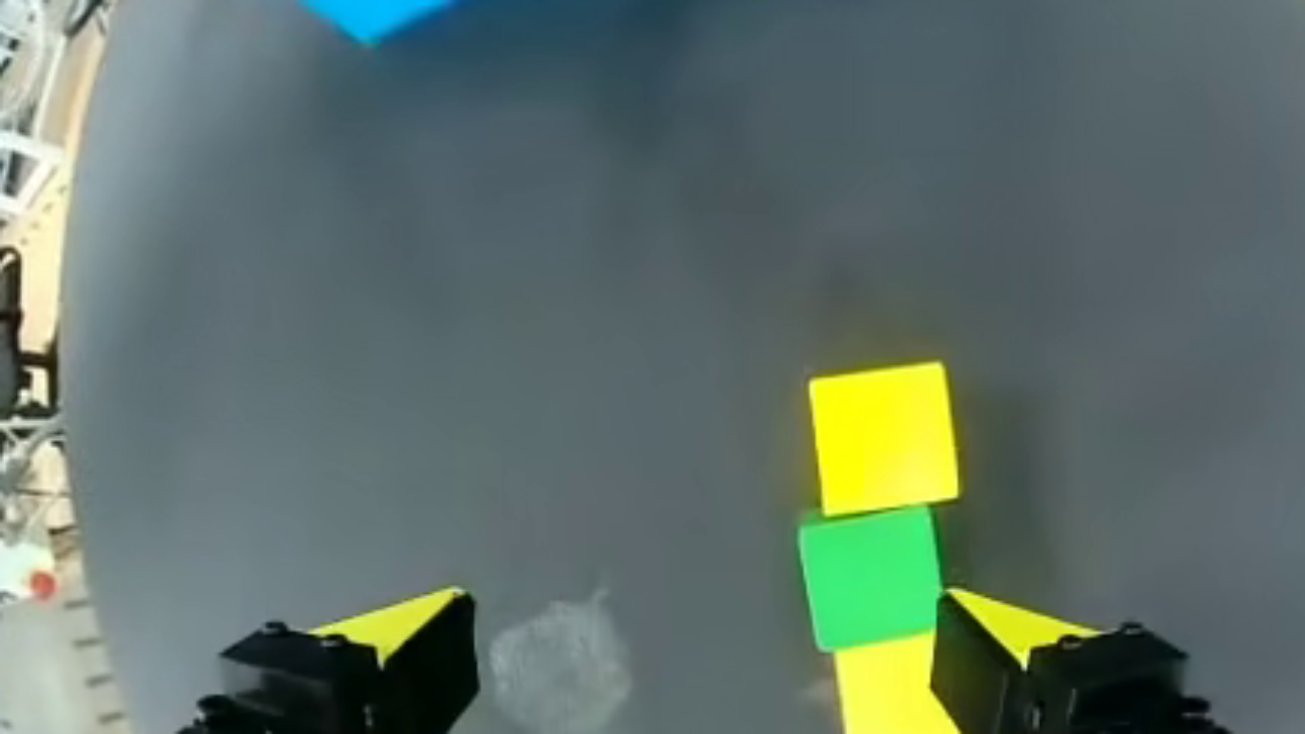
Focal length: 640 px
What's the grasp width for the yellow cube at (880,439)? about 29 mm
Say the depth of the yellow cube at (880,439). about 129 mm
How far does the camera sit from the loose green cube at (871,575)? about 127 mm
